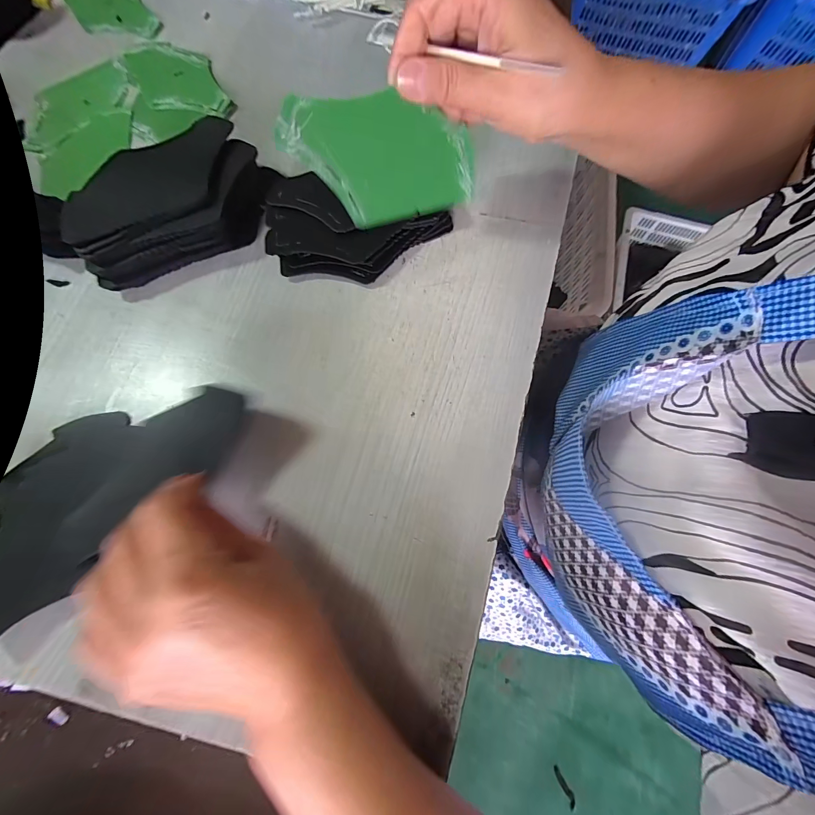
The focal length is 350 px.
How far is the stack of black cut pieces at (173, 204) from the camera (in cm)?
27.7
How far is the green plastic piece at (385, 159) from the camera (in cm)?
23.0
